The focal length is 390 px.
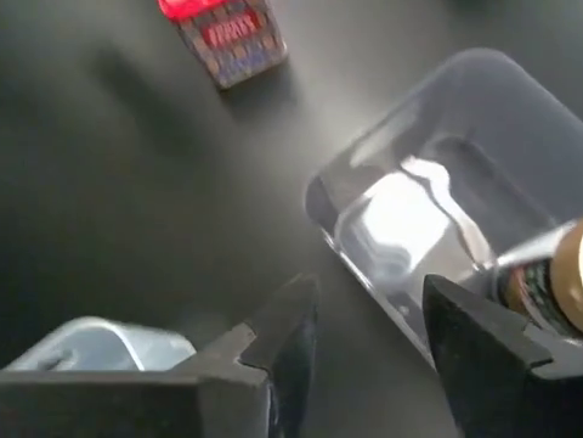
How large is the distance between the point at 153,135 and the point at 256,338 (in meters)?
0.296

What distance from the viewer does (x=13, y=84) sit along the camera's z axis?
36.8 cm

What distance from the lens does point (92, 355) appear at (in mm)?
243

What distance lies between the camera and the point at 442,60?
0.302 metres

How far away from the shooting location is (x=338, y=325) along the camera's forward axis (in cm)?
26.9

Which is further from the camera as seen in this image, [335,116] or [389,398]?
[335,116]

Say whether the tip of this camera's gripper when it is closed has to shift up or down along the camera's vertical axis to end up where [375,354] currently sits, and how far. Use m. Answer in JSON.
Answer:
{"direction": "down", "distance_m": 0.072}

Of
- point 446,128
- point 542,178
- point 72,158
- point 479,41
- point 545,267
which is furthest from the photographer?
point 72,158

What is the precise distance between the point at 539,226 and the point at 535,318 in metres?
0.099

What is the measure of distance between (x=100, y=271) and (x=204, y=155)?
0.118 meters

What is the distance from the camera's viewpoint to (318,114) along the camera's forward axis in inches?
12.18

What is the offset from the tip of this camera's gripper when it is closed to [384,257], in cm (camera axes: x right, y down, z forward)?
(4.5, 0.8, 16.5)

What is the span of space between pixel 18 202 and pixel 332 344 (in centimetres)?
27.5

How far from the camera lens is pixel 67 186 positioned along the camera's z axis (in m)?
0.334

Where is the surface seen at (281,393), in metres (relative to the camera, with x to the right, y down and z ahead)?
(-0.002, 0.030, 0.068)

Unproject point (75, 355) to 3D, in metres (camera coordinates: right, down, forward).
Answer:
(-0.121, 0.077, 0.233)

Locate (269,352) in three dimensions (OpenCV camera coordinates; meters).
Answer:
(-0.003, 0.022, 0.064)

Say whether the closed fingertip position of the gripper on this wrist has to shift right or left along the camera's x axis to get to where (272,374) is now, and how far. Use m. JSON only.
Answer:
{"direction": "left", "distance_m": 0.024}

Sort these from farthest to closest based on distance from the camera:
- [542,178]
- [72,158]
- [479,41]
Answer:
[72,158] > [479,41] > [542,178]

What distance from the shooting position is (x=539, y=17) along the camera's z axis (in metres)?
0.296

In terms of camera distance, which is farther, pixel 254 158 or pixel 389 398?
pixel 254 158

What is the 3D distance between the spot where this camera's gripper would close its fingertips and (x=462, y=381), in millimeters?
37

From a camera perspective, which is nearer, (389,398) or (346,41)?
(389,398)

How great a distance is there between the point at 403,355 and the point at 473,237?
9.4cm

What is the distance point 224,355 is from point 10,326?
32.4 cm

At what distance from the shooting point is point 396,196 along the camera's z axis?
0.280m

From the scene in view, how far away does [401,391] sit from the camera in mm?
252
